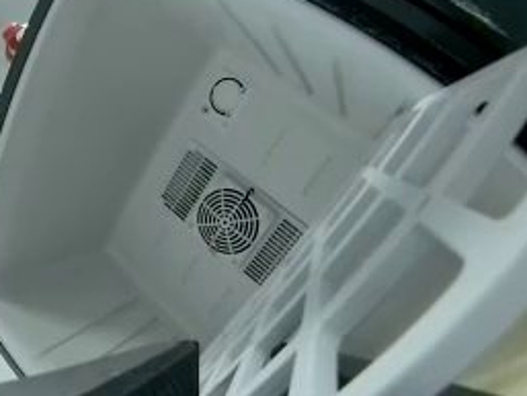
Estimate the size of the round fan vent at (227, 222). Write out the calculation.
Real size: about 7.8 cm
Endpoints: (227, 189), (227, 253)
Size in the image = 253 - 189 = 64 px
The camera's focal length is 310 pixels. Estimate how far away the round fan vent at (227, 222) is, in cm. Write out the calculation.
Distance from the camera = focal length * real size / size in the image = 310 * 7.8 / 64 = 37.8 cm
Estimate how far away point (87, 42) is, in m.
0.220
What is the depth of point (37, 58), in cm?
19.6
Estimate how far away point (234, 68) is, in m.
0.347
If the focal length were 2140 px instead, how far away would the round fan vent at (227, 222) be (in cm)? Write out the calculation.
Distance from the camera = focal length * real size / size in the image = 2140 * 7.8 / 64 = 260.8 cm
